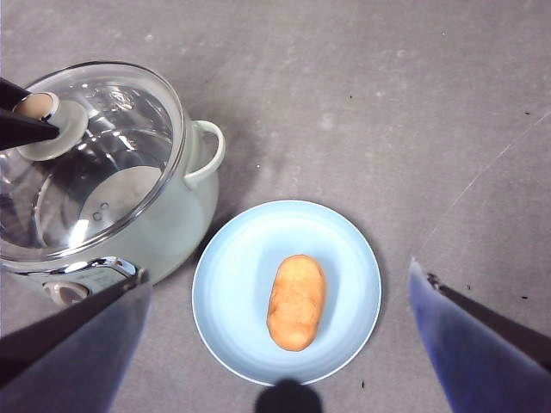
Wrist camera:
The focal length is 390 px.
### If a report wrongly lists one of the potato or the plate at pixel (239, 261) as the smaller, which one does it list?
the plate

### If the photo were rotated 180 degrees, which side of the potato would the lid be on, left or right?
right

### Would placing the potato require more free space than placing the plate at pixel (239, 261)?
no

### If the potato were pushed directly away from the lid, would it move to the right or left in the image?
right

